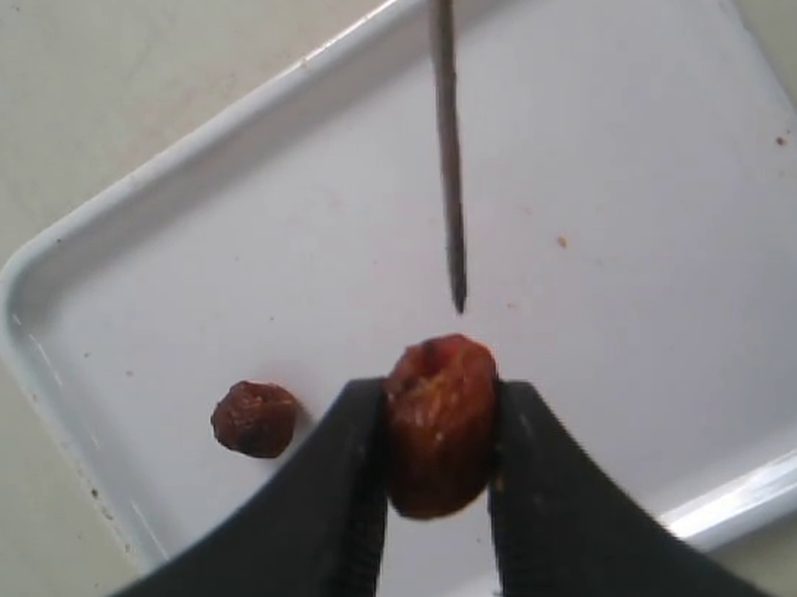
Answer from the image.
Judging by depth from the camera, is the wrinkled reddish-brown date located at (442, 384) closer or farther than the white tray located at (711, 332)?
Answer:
closer
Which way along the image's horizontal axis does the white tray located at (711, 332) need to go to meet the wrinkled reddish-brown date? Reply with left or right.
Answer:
left
